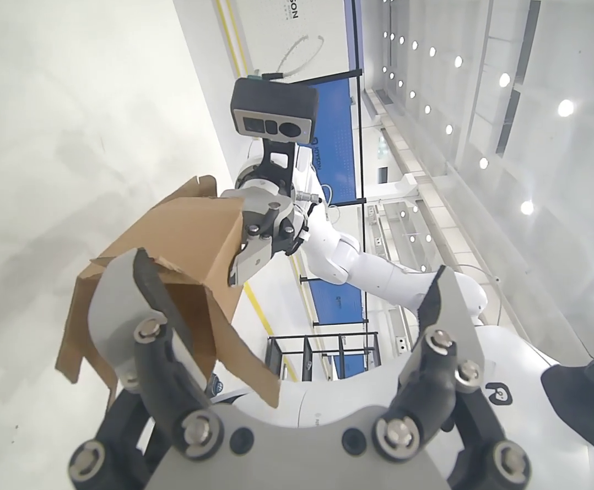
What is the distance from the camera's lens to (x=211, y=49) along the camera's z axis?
2.074 m

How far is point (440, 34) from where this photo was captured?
5013 mm

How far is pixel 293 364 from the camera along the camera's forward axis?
3.170 m

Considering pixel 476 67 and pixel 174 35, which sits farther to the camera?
pixel 476 67

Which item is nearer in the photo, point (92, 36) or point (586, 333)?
point (92, 36)

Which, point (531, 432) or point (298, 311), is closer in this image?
point (531, 432)

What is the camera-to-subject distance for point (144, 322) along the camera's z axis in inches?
3.22

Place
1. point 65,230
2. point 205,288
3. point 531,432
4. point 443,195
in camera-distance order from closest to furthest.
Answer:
point 205,288 < point 65,230 < point 531,432 < point 443,195

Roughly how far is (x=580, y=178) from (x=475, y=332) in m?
4.655

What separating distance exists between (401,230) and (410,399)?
261.34 inches

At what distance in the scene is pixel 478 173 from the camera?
4786mm

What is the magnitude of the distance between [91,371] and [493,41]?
5.975 m

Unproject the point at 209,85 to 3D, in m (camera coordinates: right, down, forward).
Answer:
(-0.655, -1.190, 1.983)

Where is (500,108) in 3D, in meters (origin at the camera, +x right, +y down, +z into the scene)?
(3.263, -2.200, 4.073)

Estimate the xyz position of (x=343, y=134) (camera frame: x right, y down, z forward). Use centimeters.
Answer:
(51.7, -123.1, 294.7)

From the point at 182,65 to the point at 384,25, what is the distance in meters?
7.804

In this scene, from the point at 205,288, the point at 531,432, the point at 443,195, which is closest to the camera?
the point at 205,288

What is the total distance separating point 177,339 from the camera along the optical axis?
0.081m

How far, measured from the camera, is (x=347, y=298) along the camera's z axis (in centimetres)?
415.6

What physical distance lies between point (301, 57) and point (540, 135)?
352.4 cm

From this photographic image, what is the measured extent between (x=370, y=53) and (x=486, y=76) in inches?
132.32

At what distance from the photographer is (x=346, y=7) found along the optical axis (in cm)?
226.5

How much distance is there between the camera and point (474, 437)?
6.3 centimetres
